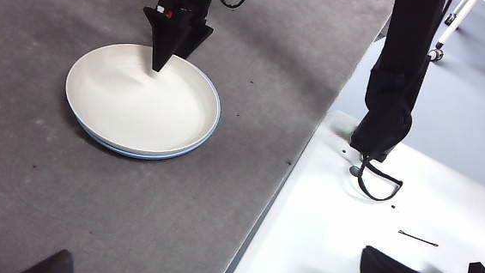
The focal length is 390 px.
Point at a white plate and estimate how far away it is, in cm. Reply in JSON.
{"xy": [138, 104], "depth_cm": 55.2}
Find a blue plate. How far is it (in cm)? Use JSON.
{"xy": [156, 156], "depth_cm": 49.9}
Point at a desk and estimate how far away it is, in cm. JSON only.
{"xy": [41, 191], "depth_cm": 45.1}
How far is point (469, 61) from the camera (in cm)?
212.8
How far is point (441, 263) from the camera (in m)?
0.505
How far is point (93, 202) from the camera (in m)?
0.458
